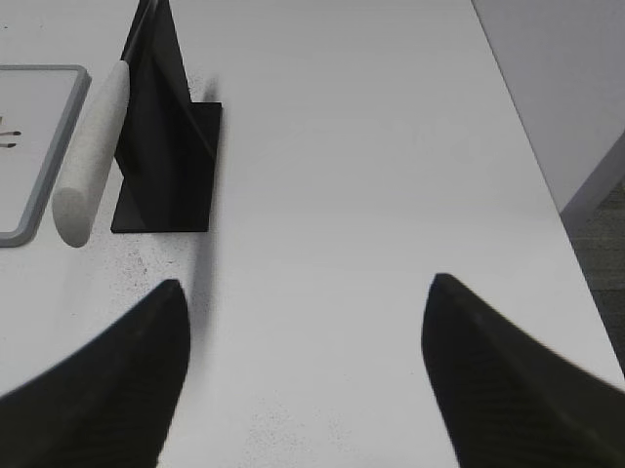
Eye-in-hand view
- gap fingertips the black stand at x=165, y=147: 0.299 m.
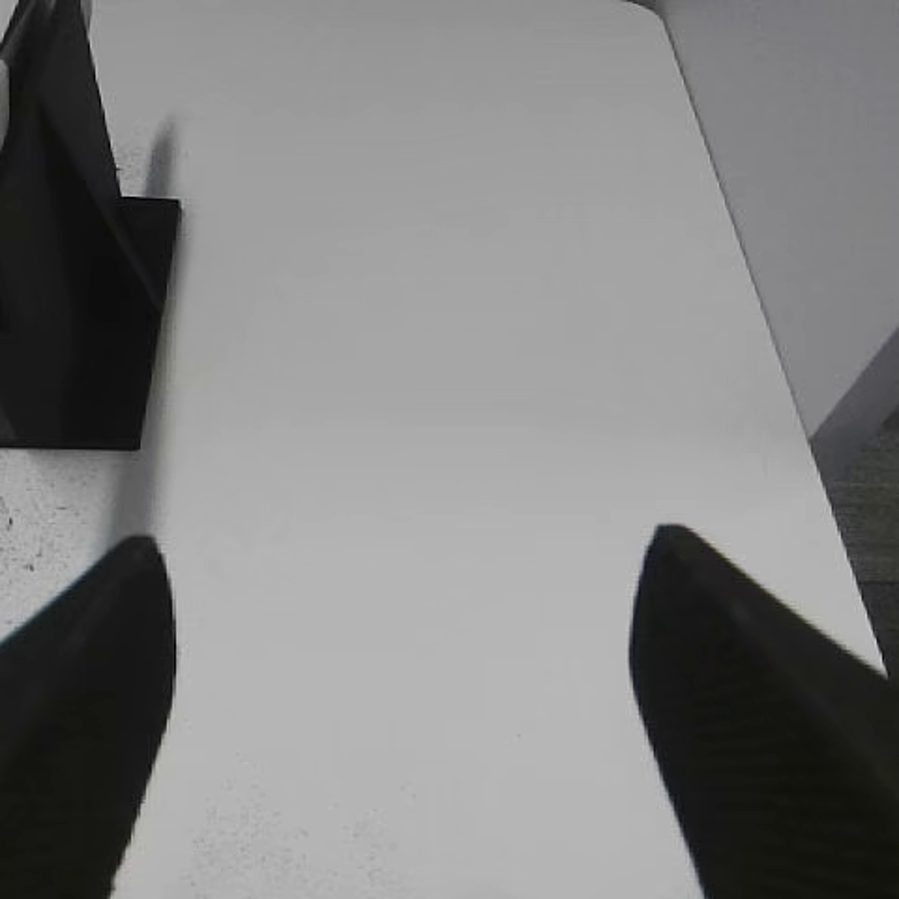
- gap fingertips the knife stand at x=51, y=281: 0.296 m.
